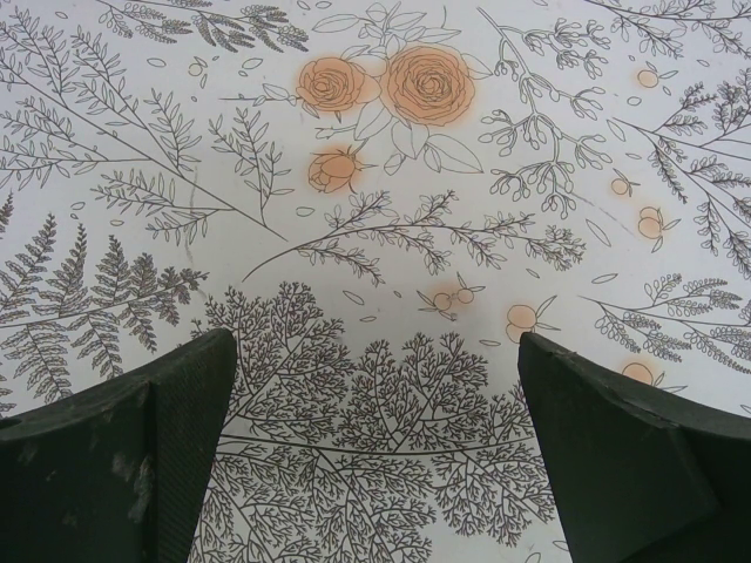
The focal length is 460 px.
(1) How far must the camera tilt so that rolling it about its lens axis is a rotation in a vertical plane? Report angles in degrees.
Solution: about 77 degrees
